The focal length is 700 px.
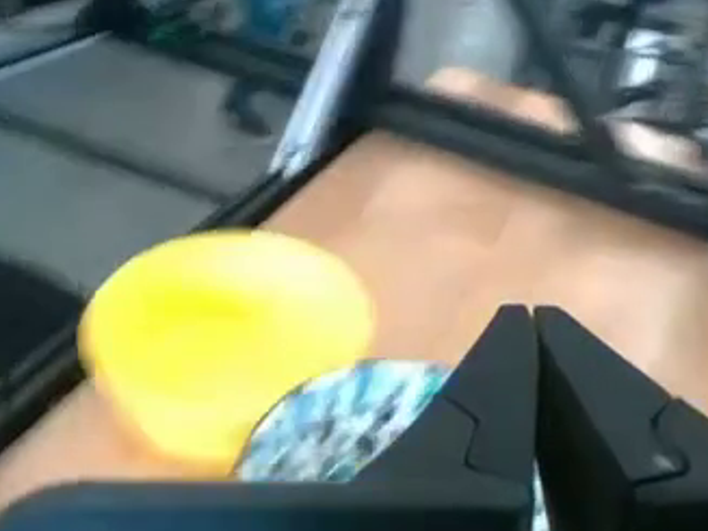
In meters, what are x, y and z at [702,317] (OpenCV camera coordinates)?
(0.226, 0.034, 0.432)

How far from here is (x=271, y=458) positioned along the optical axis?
0.849 feet

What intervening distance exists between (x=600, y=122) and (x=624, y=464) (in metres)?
0.523

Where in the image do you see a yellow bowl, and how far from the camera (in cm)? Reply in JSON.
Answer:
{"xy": [217, 328], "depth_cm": 34.6}

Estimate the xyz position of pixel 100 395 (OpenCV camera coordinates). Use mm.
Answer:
(-108, 56, 327)

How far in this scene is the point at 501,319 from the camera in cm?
9.6

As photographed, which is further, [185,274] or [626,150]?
[626,150]

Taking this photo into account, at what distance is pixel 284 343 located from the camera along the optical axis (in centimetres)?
33.9

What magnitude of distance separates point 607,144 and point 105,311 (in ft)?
1.318

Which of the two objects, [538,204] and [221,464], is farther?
[538,204]

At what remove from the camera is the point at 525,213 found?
517mm

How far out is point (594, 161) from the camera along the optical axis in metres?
0.553

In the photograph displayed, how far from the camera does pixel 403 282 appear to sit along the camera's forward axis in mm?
424

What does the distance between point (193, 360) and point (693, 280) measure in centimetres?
34.0

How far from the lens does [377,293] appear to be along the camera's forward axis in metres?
0.413

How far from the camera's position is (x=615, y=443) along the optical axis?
0.204ft

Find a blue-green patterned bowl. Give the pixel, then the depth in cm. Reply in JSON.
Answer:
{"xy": [334, 430], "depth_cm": 27.9}

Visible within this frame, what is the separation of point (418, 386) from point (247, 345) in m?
0.088

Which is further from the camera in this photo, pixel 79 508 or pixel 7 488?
pixel 7 488
